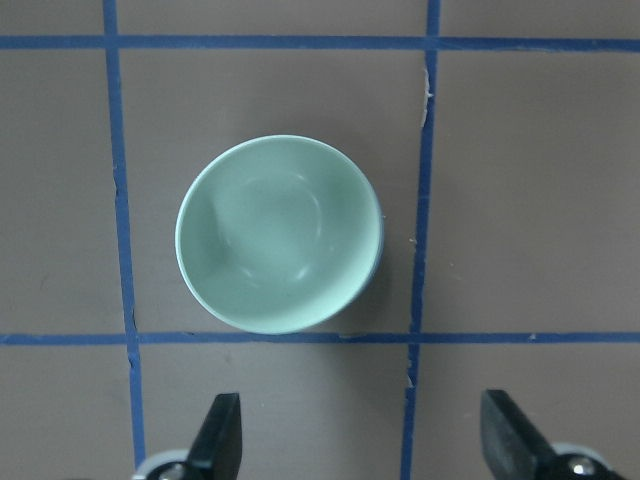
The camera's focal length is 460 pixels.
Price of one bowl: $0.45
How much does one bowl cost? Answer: One bowl costs $0.45.
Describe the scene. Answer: A pale green bowl sits on a grey-brown surface marked with a grid of blue lines. The bowl looks empty. Two dark gripper fingers show at the bottom edge of the photo.
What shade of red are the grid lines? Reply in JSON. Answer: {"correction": "the grid lines are not red", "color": "blue"}
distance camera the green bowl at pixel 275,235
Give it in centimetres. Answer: 36.7cm
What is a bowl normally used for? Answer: Holding or serving food
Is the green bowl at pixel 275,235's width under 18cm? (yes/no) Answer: yes
